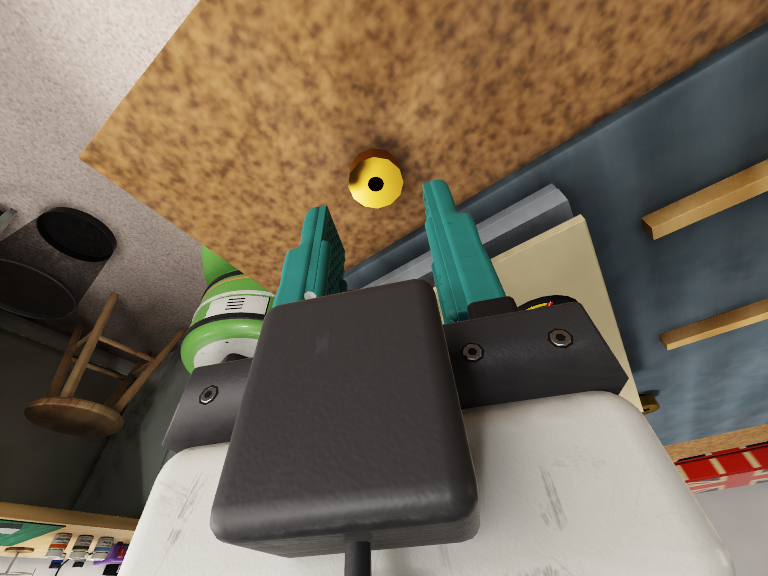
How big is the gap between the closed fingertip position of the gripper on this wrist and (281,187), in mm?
75

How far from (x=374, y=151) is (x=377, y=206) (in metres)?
0.029

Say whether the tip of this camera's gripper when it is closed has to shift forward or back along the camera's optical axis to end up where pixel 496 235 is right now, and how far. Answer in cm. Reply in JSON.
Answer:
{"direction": "forward", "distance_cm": 3.6}

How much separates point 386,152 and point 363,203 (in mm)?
30

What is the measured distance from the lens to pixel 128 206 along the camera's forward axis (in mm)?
1088

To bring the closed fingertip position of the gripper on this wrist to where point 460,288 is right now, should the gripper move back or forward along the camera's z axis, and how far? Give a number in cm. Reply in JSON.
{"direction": "back", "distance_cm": 6.0}

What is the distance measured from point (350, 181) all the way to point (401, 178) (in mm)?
27

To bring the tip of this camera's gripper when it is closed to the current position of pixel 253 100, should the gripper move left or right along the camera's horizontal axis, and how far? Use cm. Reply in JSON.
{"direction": "left", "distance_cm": 6.2}

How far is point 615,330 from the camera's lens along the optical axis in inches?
9.05

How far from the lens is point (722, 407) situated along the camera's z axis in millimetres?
437

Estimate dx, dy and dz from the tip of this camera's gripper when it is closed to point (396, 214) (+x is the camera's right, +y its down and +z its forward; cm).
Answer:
(1.0, -1.5, 5.5)

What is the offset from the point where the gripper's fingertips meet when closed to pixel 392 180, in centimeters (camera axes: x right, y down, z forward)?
(0.6, -2.5, 2.1)

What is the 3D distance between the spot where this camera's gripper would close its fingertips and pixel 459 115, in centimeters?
7.2

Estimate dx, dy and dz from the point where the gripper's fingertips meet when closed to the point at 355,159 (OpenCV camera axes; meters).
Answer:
(-0.014, -0.037, 0.021)

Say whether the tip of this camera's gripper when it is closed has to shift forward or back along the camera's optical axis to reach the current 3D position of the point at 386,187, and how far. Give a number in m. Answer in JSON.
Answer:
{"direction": "forward", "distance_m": 0.024}

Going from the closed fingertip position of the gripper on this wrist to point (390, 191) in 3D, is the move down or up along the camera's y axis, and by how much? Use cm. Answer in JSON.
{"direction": "up", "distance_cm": 2.1}

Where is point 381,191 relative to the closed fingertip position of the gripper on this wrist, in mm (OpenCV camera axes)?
(0, -21, 25)

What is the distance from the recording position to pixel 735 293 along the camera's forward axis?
0.882ft

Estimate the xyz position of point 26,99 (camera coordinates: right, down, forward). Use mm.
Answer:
(-940, -496, 857)

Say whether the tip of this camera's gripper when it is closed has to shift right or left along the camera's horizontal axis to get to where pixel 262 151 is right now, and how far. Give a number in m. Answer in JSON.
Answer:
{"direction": "left", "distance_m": 0.064}
